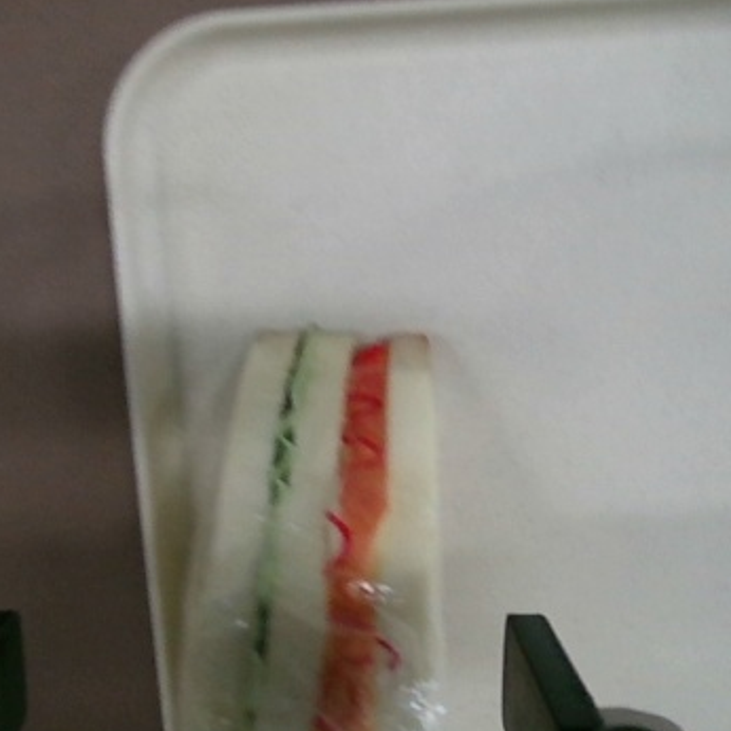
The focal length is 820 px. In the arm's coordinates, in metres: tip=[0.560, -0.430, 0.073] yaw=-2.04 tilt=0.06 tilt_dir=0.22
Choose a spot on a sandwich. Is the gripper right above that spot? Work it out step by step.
Sandwich: pixel (322, 586)
Going straight down, the gripper lands at: (275, 605)
Error right in the picture ~ 0.010 m
Error up in the picture ~ 0.003 m
Picture right, in the arm's axes = (cos(yaw), sin(yaw)) = (cos(-2.04), sin(-2.04)) = (-0.452, -0.892)
Picture up, in the arm's axes = (-sin(yaw), cos(yaw)) = (0.892, -0.452)
Move = error right * picture right + error up * picture up = 0.010 * (-0.452, -0.892) + 0.003 * (0.892, -0.452) = (-0.002, -0.010) m
Goal = tip + move = (0.560, -0.430) + (-0.002, -0.010) = (0.558, -0.440) m
Length of the move = sqrt((-0.002)**2 + (-0.010)**2) = 0.010 m
Lined up (within 0.02 m)? 0.010 < 0.02, so yes
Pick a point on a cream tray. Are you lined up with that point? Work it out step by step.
Cream tray: pixel (664, 269)
Going straight down, the gripper lands at: (275, 605)
Error right in the picture ~ 0.102 m
Error up in the picture ~ 0.069 m
Picture right, in the arm's axes = (cos(yaw), sin(yaw)) = (cos(-2.04), sin(-2.04)) = (-0.452, -0.892)
Picture up, in the arm's axes = (-sin(yaw), cos(yaw)) = (0.892, -0.452)
Move = error right * picture right + error up * picture up = 0.102 * (-0.452, -0.892) + 0.069 * (0.892, -0.452) = (0.015, -0.122) m
Goal = tip + move = (0.560, -0.430) + (0.015, -0.122) = (0.575, -0.552) m
Length of the move = sqrt(0.015**2 + (-0.122)**2) = 0.123 m
Lined up (within 0.02 m)? 0.123 >= 0.02, so no
